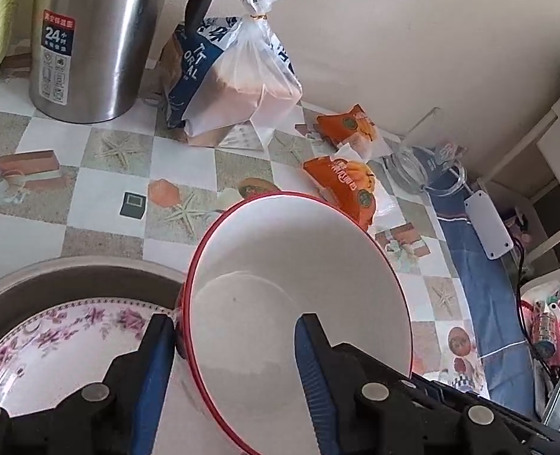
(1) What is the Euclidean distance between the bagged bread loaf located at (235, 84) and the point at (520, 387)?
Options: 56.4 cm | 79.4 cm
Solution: 56.4 cm
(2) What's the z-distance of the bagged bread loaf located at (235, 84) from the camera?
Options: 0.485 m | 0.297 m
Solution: 0.297 m
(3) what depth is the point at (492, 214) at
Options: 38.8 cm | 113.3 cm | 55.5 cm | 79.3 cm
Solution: 55.5 cm
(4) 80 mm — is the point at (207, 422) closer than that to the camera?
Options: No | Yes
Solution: No
